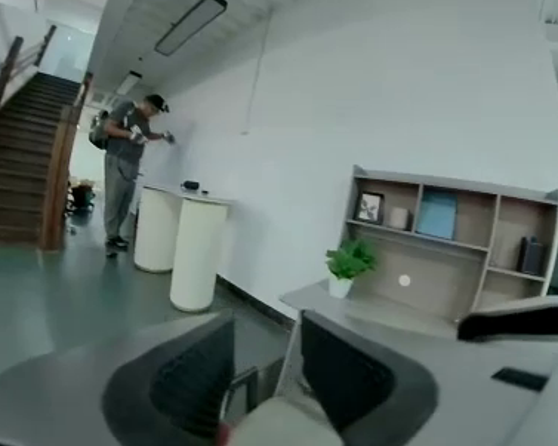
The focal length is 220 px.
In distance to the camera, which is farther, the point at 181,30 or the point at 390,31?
the point at 181,30

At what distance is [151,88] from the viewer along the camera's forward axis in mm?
3597

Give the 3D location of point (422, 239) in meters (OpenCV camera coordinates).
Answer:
(0.641, 0.082, 0.914)

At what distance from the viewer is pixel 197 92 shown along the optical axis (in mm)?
2368

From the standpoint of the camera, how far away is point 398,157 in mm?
998

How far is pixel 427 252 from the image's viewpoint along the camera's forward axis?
91.1 centimetres

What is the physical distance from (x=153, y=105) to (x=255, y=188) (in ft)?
4.781

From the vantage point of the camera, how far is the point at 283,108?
148.1cm

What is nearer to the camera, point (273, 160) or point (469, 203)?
point (469, 203)

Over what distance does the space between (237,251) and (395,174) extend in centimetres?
124.8

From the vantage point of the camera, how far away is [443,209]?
0.834m

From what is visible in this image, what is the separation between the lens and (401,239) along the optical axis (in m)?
0.975

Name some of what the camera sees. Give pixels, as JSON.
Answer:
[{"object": "staircase", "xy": [3, 163]}]

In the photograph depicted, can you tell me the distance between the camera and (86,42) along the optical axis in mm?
3023

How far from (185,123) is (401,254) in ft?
8.824

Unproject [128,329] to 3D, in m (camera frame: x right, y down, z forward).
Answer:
(-0.814, 0.605, 1.028)

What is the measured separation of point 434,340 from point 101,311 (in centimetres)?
164.2

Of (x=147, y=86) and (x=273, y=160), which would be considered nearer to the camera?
(x=273, y=160)
